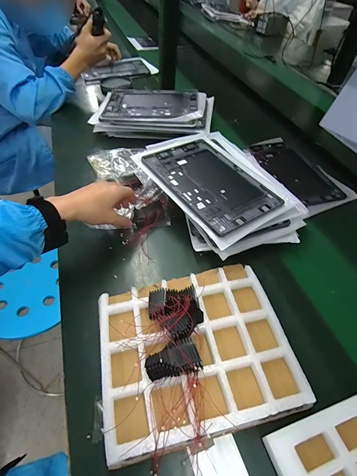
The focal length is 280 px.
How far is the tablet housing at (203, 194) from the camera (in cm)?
55.6
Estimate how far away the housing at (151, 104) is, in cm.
79.3
